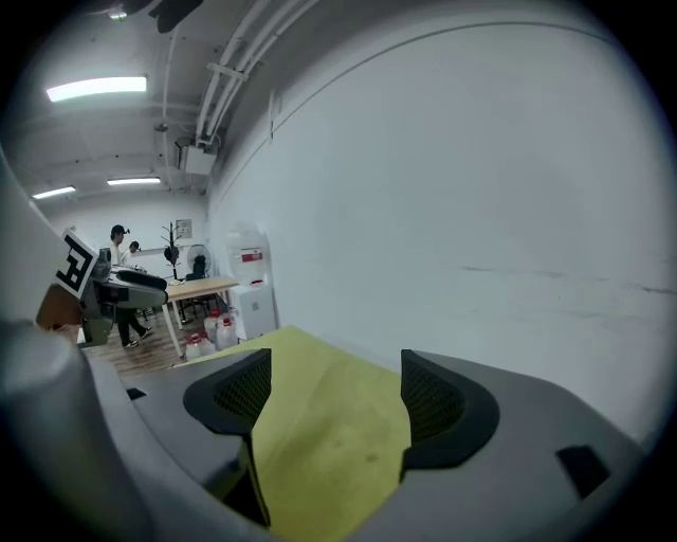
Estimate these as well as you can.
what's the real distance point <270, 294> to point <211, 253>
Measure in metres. Roughly 3.712 metres in a straight line.
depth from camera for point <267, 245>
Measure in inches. Its depth is about 48.2 inches.
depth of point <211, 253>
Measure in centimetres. About 359.5 centimetres.
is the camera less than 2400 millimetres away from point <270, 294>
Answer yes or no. yes
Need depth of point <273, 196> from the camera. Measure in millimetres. Somewhere near 1088 millimetres.
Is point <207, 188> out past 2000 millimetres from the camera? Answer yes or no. yes
